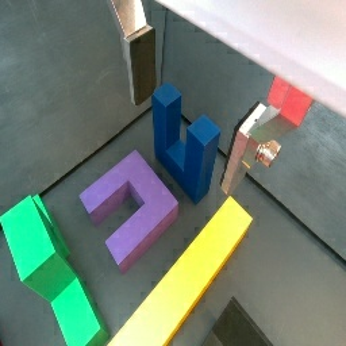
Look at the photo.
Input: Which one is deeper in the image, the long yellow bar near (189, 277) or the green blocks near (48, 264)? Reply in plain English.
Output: Between the green blocks near (48, 264) and the long yellow bar near (189, 277), the one lying at greater depth is the long yellow bar.
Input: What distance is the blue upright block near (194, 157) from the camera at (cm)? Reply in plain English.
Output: As far as I can tell, the blue upright block near (194, 157) is 27.3 cm from the camera.
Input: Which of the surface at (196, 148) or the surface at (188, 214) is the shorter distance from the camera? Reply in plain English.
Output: When the surface at (196, 148) and the surface at (188, 214) are compared by distance to the camera, the closer is the surface at (196, 148).
